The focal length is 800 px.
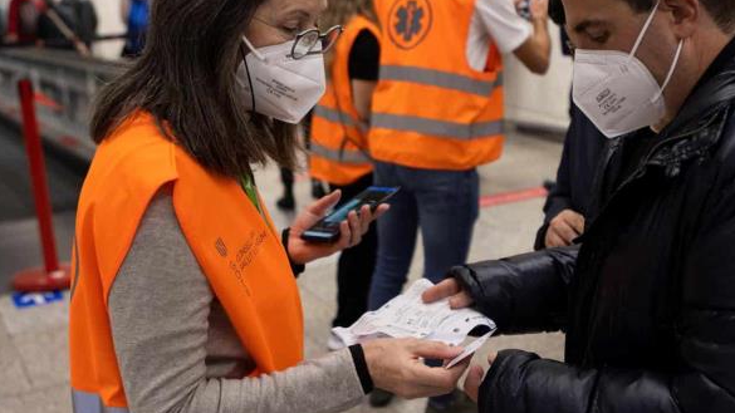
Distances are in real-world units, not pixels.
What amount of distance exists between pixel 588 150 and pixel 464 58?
2.91 ft

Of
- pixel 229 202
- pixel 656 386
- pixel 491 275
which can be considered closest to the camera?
pixel 656 386

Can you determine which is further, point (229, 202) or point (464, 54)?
point (464, 54)

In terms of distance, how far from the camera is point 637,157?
3.95 ft

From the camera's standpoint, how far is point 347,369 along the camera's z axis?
3.96ft

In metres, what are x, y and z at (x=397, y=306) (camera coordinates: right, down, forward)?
(0.05, 0.18, 1.44)

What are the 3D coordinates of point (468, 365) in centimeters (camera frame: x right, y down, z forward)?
(16, 25, 124)

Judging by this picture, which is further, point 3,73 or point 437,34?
point 3,73

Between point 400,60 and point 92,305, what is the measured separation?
2004 millimetres

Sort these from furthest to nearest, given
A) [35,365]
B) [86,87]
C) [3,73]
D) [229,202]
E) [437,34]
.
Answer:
1. [3,73]
2. [86,87]
3. [35,365]
4. [437,34]
5. [229,202]

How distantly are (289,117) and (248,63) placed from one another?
16cm

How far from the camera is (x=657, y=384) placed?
95 centimetres

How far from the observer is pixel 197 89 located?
1193 millimetres

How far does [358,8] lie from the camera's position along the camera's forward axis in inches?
132

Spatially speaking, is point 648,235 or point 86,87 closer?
point 648,235

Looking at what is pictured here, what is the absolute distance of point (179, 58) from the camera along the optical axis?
1.20m

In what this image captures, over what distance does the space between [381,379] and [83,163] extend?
7.34 m

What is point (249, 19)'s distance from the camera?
121 cm

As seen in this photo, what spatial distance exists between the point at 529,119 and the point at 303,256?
268 inches

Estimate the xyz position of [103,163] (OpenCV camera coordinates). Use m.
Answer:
(-0.37, -0.06, 1.16)

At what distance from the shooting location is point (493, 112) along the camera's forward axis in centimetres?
302

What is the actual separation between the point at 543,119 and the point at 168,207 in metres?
7.27

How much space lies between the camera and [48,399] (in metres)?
3.27
